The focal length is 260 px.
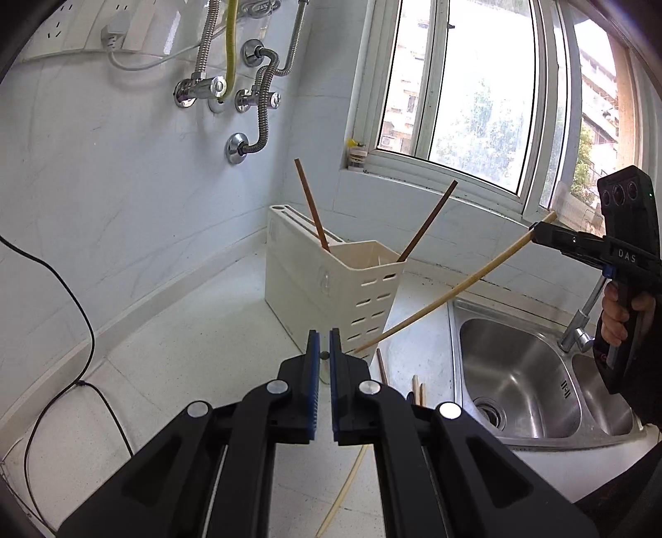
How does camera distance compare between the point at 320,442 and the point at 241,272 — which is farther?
the point at 241,272

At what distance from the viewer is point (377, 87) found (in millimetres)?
525

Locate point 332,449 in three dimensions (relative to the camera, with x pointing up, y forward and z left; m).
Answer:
(-0.182, 0.226, -0.006)

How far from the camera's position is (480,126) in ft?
1.69

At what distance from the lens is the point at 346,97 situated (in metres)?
0.50

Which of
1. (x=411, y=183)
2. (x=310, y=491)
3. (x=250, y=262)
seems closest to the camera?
(x=310, y=491)

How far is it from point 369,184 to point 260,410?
59.6cm

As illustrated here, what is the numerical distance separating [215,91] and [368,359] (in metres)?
0.41

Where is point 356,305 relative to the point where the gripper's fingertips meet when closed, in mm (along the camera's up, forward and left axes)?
(8, 112, -28)

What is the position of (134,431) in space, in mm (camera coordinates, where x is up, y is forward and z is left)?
(-170, 180, 214)

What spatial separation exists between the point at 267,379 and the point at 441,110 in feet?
2.45

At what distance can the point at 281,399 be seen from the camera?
0.249 ft

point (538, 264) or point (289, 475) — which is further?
point (538, 264)

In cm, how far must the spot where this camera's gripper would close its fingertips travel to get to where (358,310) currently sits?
12.2

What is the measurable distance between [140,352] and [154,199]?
0.722 feet

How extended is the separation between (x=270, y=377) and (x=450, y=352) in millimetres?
295

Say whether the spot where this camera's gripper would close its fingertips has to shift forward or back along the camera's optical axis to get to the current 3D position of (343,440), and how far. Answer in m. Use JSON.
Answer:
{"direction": "back", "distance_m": 0.063}

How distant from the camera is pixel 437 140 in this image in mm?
584

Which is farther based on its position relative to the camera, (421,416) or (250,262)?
(250,262)

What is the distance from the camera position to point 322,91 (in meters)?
0.51

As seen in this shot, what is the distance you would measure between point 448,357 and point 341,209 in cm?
43.9

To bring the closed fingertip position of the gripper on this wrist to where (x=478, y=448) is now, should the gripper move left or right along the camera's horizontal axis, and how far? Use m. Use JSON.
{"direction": "right", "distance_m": 0.043}

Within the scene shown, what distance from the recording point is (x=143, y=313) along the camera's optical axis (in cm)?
31.9

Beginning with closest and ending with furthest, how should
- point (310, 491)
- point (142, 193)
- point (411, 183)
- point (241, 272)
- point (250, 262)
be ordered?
point (310, 491) < point (142, 193) < point (241, 272) < point (250, 262) < point (411, 183)

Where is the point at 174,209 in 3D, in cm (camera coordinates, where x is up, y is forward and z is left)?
(10.9, 34.2, 24.3)

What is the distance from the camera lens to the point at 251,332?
1.195 ft

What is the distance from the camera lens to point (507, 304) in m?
0.57
